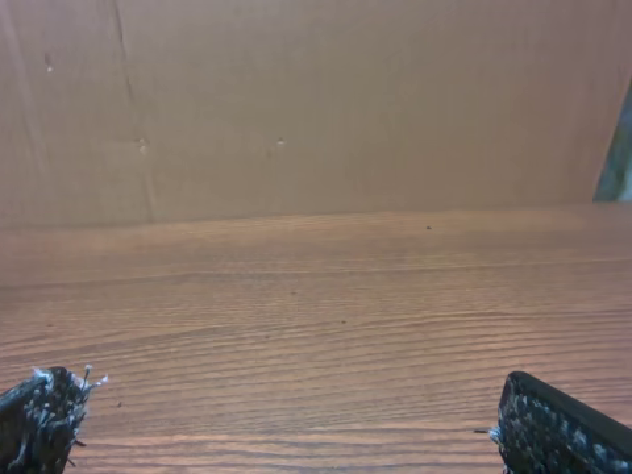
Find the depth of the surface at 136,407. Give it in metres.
about 0.316 metres
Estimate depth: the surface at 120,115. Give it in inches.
about 21.9 inches
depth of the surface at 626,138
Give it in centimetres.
about 63.2 centimetres
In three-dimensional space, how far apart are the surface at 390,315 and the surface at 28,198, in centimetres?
about 53.6 centimetres
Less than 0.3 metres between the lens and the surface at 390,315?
nope
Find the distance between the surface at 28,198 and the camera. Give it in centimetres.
about 59.4 centimetres
